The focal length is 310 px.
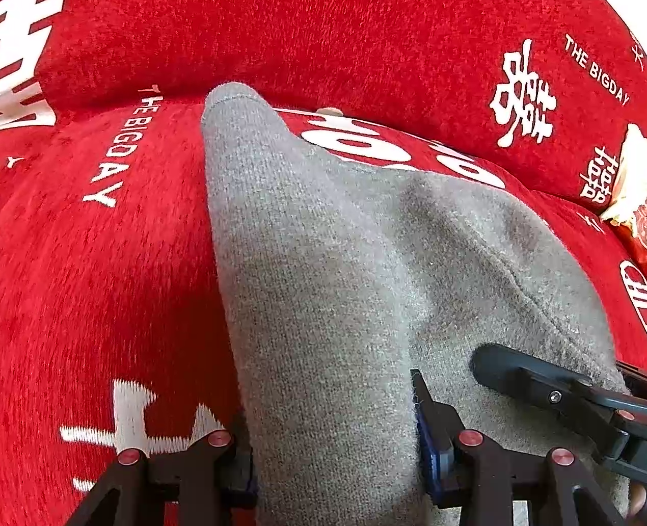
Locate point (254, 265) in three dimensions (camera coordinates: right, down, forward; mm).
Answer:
(-21, 0, 97)

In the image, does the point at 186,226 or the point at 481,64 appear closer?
the point at 186,226

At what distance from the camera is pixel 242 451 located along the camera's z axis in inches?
2.87

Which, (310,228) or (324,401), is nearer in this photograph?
(324,401)

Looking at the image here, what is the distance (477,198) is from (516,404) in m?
0.127

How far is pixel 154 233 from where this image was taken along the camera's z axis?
182mm

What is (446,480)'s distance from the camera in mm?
60

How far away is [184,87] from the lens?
33.6 cm

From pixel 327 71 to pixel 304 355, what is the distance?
0.372m

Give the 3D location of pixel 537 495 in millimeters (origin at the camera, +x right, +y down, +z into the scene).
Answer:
(56, 60, 51)

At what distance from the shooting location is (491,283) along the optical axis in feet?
0.456

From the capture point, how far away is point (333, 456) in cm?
6.8

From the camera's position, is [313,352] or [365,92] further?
[365,92]

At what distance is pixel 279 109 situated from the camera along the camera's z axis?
1.250ft

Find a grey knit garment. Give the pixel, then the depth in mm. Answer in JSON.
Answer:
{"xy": [343, 281], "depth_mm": 95}

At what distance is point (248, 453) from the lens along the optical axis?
0.236 feet

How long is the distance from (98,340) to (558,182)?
753mm

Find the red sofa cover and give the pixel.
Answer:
(63, 281)

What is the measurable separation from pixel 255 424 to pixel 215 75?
1.284 feet
